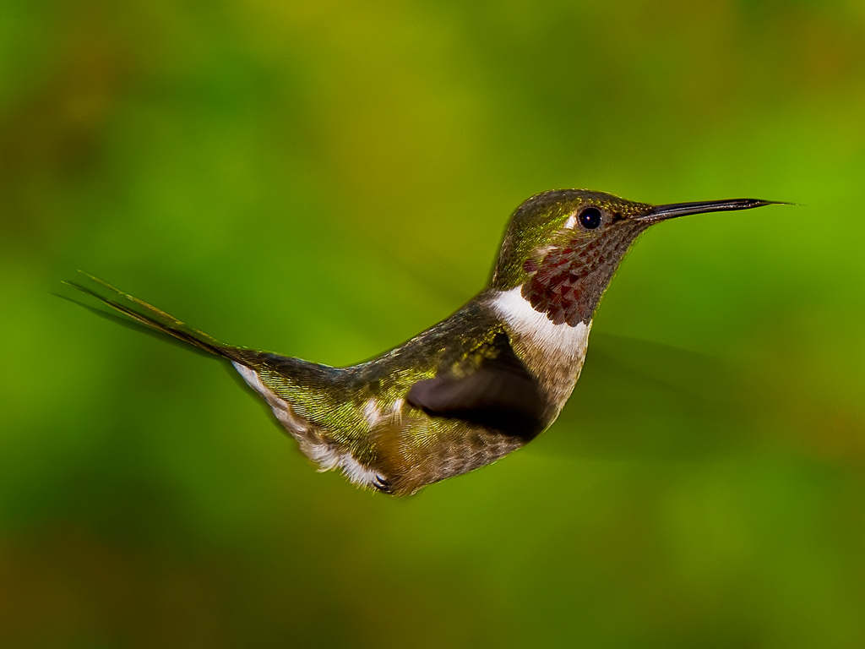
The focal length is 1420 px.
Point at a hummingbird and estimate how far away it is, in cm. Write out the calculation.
Pixel: (456, 356)
Opposite edges: (285, 428), (762, 205)
Apparent size = √((762 − 285)² + (428 − 205)²) = 527 px
Actual size ≈ 5.3 cm
Depth = focal length × actual size / apparent size = 1420 × 5.3 / 527 = 14.3 cm
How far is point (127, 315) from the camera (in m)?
0.138
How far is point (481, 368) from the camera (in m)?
0.135
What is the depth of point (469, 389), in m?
0.133
